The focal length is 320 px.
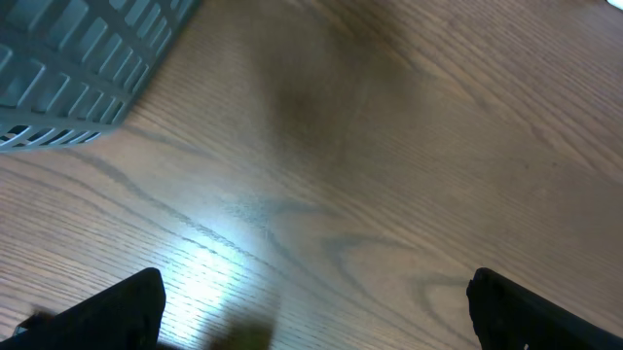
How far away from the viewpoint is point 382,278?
1.155ft

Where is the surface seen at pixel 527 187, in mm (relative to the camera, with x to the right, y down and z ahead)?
(256, 14, 377)

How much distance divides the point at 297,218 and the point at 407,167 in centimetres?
13.5

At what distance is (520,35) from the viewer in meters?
0.374

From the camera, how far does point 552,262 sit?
38.4 centimetres

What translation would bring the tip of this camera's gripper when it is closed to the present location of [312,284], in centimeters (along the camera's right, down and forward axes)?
(-0.1, 8.4, 24.5)

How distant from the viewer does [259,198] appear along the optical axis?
331 millimetres

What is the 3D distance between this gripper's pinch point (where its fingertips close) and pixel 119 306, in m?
0.051

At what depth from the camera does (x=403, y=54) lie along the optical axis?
35.2 cm

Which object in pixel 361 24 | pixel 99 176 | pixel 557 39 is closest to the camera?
pixel 99 176

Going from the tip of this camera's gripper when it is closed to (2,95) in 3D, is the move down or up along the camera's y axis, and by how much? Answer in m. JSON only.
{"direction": "up", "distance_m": 0.070}

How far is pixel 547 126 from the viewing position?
1.248 ft

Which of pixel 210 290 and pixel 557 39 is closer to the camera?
pixel 210 290

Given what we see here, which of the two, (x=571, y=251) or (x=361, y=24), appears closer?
(x=361, y=24)

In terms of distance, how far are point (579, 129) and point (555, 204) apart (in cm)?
9.8

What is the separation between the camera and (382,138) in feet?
1.147

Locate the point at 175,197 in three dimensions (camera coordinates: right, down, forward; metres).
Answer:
(-0.140, 0.022, 0.318)

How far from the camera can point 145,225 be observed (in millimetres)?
314

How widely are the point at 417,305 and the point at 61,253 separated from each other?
0.374 meters

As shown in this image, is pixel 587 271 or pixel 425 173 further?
pixel 587 271

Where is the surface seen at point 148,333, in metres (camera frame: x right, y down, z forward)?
(-0.048, 0.046, 0.090)

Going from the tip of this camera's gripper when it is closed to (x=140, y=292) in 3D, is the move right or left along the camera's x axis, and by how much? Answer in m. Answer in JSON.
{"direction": "left", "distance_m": 0.047}

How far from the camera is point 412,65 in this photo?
35.4 cm

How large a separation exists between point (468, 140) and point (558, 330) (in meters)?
0.338

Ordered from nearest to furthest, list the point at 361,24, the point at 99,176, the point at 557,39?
the point at 99,176 < the point at 361,24 < the point at 557,39

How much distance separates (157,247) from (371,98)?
0.894ft

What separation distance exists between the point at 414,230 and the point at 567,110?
0.806 ft
